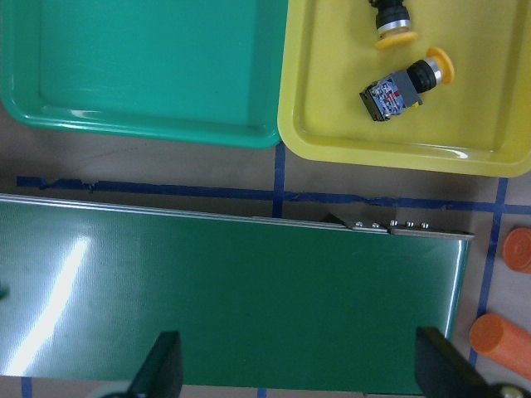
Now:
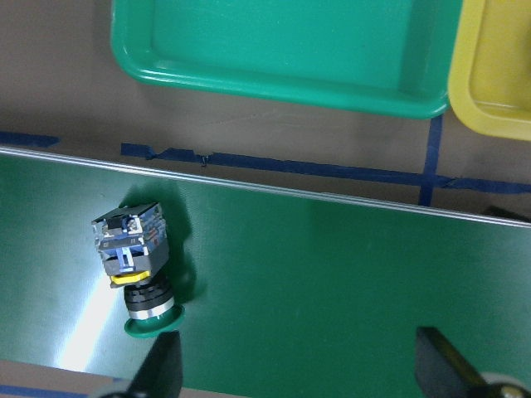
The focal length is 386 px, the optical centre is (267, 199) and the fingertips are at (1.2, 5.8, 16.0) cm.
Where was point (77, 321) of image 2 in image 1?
out of view
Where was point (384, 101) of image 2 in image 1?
[231, 137]
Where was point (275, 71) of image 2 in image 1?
[147, 114]
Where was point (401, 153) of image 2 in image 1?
[255, 175]
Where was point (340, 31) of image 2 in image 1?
[198, 81]
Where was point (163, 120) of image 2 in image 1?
[52, 156]
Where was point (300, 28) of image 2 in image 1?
[165, 79]
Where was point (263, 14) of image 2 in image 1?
[132, 68]
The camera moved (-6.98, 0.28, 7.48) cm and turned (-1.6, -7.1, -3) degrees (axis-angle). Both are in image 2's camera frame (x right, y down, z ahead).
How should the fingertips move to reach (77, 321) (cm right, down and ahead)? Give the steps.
Match in image 1: out of view, so can't triangulate
Estimated depth ≈ 26.8 cm
Right of the camera = (x − centre x) × depth ÷ focal length = (77 − 267) × 26.8 ÷ 386 = -13.2 cm
Down from the camera = (y − centre y) × depth ÷ focal length = (321 − 199) × 26.8 ÷ 386 = 8.5 cm
Offset = (right, down, depth) − fingertips = (-13.2, 8.5, 26.8) − (1.2, 5.8, 16.0) = (-14.4, 2.7, 10.8) cm
Between the fingers? no
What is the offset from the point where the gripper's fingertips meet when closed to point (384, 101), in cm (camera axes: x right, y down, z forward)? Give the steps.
Match in image 1: (231, 137)
Lens distortion: small
With the camera's turn undone = (231, 137) rotated by (1.6, 7.1, 3) degrees = (282, 126)
Parallax in x = 282 − 384 = -102 px
Pixels from centre = 282 − 267 = 15 px
Depth = (focal length × move right − pixels from centre × move ahead) ÷ parallax = (386 × (-6.98) − 15 × 7.48) ÷ (-102) = (-2694.28 − 112.2) ÷ (-102) = -2806.48 ÷ (-102) = 27.5 cm
Right of the camera = (x − centre x) × depth ÷ focal length = (384 − 267) × 27.5 ÷ 386 = 8.3 cm
Down from the camera = (y − centre y) × depth ÷ focal length = (101 − 199) × 27.5 ÷ 386 = -7.0 cm
Offset = (right, down, depth) − fingertips = (8.3, -7.0, 27.5) − (1.2, 5.8, 16.0) = (7.1, -12.8, 11.5) cm
Between the fingers? no
